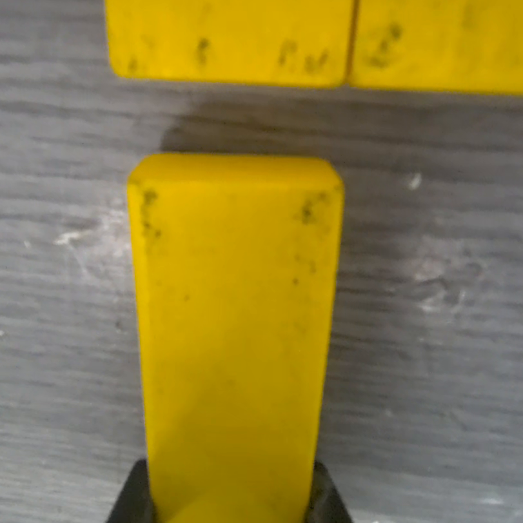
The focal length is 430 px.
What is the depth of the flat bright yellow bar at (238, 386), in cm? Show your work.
Real size: about 2.8 cm
Opposite edges: (142, 384), (322, 389)
Size in pixels = sqrt((322 - 142)^2 + (389 - 384)^2) = 180 px
Depth = focal length * real size / size in pixels = 430 * 2.8 / 180 = 6.7 cm
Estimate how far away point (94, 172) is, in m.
0.073
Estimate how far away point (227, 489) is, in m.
0.075
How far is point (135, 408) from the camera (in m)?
0.092
